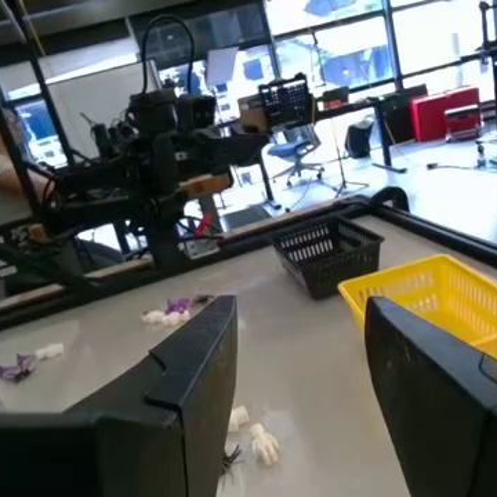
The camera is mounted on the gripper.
From the end effector fingertips to the yellow basket near [435, 287] it is 36.2 centimetres.
